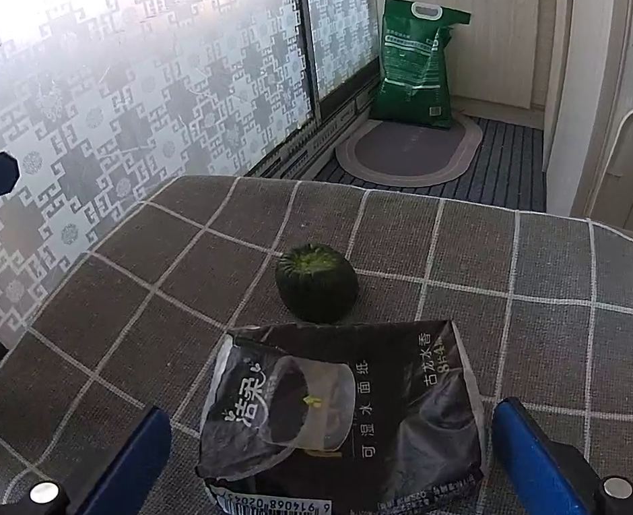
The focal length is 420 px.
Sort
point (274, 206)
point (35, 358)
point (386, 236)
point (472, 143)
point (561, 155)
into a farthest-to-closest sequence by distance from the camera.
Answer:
point (472, 143) > point (561, 155) > point (274, 206) > point (386, 236) > point (35, 358)

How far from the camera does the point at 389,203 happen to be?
169 millimetres

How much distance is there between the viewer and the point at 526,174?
3.296 feet

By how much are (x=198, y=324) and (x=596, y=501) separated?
0.134 meters

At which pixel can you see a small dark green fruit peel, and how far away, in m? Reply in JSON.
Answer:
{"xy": [318, 282], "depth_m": 0.136}

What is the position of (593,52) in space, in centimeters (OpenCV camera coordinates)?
(36.7, -28.5, 41.4)

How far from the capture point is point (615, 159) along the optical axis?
394 mm

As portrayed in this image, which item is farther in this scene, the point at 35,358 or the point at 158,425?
the point at 35,358

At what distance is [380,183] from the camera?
1.022 metres

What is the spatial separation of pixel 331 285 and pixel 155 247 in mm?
77

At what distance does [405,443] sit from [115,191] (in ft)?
1.897

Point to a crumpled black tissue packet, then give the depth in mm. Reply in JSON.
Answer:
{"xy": [341, 425], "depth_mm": 92}

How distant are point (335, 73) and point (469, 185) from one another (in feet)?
1.776

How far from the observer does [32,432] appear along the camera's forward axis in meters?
0.103

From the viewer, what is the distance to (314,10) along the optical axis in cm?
96.8

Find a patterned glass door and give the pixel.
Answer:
(95, 34)

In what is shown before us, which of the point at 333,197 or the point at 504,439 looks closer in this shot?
the point at 504,439

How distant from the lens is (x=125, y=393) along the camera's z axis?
0.121 meters

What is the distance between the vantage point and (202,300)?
0.152 metres

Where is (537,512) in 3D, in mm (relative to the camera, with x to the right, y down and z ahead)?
(50, 57, 71)

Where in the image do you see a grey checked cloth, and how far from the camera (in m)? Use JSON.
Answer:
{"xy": [567, 304], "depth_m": 0.128}
